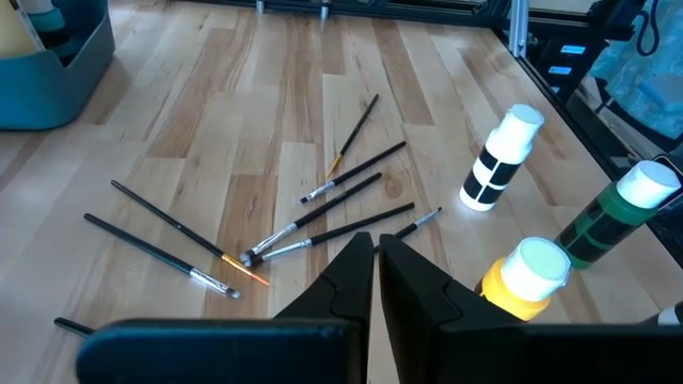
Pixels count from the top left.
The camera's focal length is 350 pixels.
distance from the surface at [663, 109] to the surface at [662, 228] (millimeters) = 2033
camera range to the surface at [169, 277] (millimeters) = 246
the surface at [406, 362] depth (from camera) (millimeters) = 76
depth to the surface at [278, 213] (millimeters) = 295
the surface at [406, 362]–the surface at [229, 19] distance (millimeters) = 591
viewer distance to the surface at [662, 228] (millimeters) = 329
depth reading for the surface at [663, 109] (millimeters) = 1773
